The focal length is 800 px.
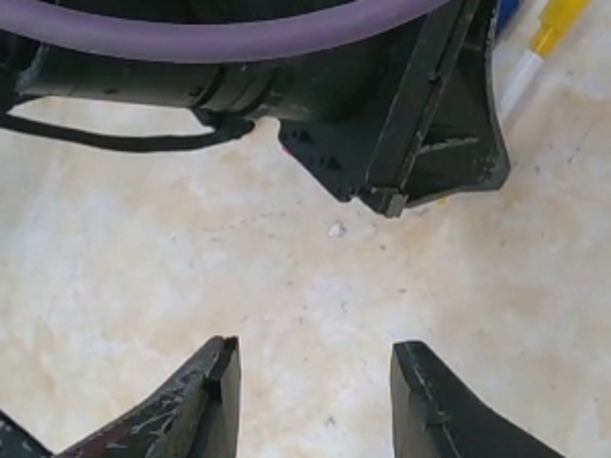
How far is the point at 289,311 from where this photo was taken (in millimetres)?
376

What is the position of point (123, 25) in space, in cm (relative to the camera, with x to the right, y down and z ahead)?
(-3.4, -3.9, 15.5)

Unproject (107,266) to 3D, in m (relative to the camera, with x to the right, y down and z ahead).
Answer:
(-0.108, 0.021, 0.444)

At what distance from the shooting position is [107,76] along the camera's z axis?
20.4 cm

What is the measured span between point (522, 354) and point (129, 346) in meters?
0.203

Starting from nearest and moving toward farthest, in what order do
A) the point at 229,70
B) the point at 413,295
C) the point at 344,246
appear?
the point at 229,70
the point at 413,295
the point at 344,246

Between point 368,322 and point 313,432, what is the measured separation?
54 millimetres

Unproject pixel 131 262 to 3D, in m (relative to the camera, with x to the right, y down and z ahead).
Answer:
(-0.093, 0.018, 0.436)

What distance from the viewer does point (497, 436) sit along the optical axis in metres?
0.096

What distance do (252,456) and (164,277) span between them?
11.2cm

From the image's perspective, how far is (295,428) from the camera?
1.153 ft

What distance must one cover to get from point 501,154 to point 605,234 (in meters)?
0.052

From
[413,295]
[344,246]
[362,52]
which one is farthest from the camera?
[344,246]

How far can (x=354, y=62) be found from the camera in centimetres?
24.2

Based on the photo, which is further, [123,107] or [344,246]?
[123,107]

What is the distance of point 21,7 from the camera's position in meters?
0.153

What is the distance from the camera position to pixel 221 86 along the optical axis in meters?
0.223

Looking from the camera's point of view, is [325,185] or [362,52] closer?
[362,52]

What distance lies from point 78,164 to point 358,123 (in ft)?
0.899

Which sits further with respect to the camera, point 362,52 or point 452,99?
point 452,99

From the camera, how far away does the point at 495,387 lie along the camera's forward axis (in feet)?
1.033

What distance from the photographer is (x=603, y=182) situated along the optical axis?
0.325m

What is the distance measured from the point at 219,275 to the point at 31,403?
130 millimetres
